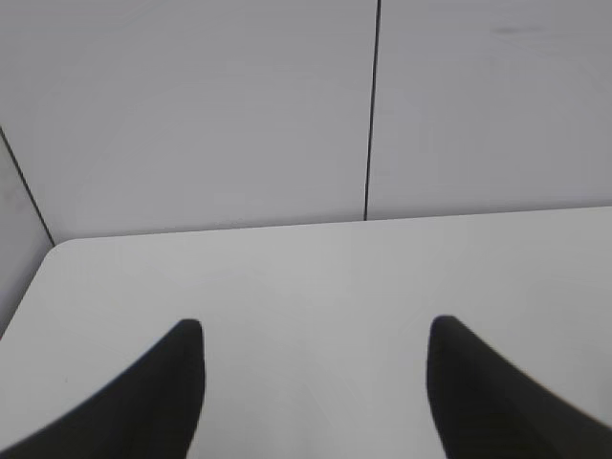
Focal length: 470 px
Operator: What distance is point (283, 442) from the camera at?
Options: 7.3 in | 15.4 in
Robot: 15.4 in
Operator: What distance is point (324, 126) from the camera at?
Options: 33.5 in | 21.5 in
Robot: 21.5 in
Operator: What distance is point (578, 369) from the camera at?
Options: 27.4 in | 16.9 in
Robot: 16.9 in
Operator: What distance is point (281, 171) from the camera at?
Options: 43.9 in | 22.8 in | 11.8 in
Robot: 22.8 in
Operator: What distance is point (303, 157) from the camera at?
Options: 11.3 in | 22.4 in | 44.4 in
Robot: 22.4 in
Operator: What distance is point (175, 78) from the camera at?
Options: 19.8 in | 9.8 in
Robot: 19.8 in
